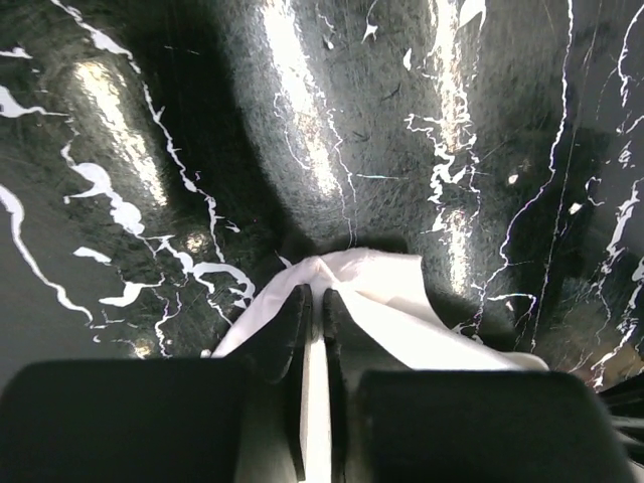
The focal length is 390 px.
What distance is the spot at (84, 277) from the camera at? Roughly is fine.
approx. 5 inches
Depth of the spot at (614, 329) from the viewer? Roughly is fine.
approx. 11 inches
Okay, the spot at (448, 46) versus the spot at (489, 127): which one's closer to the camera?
the spot at (448, 46)
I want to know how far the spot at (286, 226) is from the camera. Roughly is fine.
approx. 6 inches
